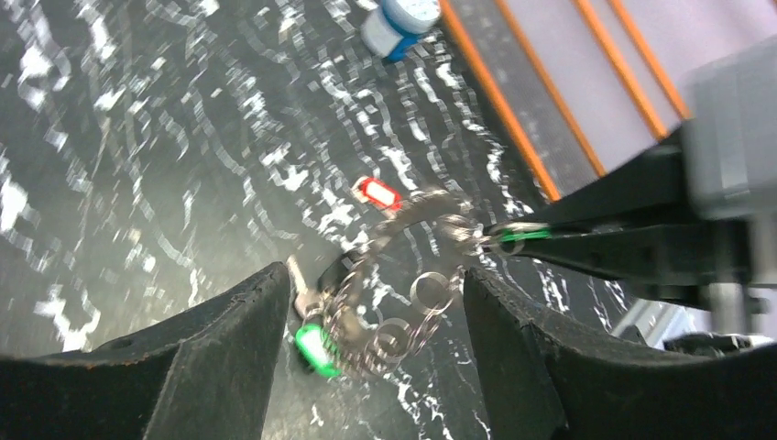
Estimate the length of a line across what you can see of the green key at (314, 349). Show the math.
Physical size ≈ 4.3 cm
Opposite edges: (305, 325), (325, 377)
Size in pixels = √((325 − 305)² + (377 − 325)²) = 56 px
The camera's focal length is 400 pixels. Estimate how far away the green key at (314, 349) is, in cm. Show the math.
Distance = focal length × physical size / size in pixels = 400 × 4.3 / 56 = 30.7 cm
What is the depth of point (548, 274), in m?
0.51
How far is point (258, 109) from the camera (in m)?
0.36
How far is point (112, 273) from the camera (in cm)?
25.7
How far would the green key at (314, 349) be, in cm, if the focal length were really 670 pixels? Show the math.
Distance = focal length × physical size / size in pixels = 670 × 4.3 / 56 = 51.4 cm
